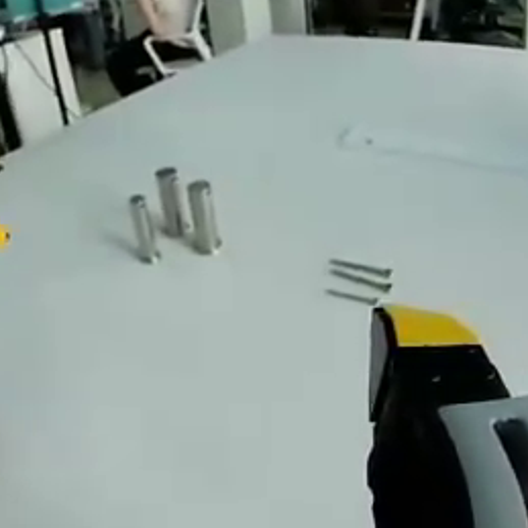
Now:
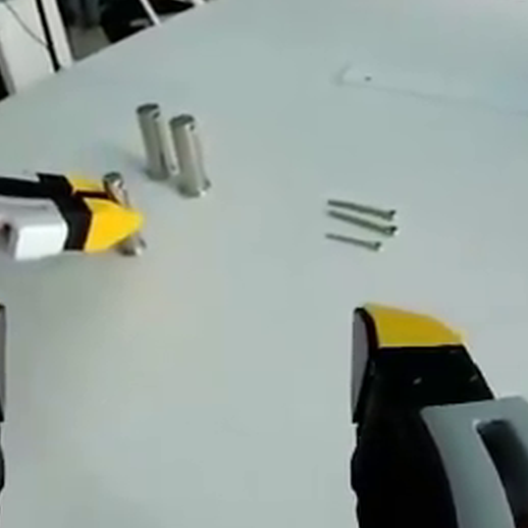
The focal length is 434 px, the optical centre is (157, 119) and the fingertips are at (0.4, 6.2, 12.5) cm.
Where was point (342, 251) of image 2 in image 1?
[341, 307]
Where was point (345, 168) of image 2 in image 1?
[346, 228]
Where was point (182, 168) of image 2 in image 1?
[196, 228]
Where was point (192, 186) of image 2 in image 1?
[205, 244]
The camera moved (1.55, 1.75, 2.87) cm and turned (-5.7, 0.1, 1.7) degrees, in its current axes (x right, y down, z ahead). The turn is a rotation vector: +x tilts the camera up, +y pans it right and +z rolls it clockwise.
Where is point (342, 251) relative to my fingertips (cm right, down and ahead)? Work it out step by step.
In image 1: (341, 307)
Lens distortion: too large to triangulate
Estimated depth ≈ 25.3 cm
Right of the camera ≈ 11.9 cm
Down from the camera ≈ 8.6 cm
From the fingertips = (right, down, depth) - fingertips = (11.9, 8.6, 25.3) - (0.4, 6.2, 12.5) = (11.5, 2.4, 12.8) cm
Between the fingers? no
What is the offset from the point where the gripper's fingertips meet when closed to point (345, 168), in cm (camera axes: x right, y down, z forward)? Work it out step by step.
In image 1: (346, 228)
Lens distortion: too large to triangulate
Estimated depth ≈ 33.1 cm
Right of the camera ≈ 15.4 cm
Down from the camera ≈ 4.0 cm
From the fingertips = (right, down, depth) - fingertips = (15.4, 4.0, 33.1) - (0.4, 6.2, 12.5) = (15.0, -2.2, 20.6) cm
Between the fingers? no
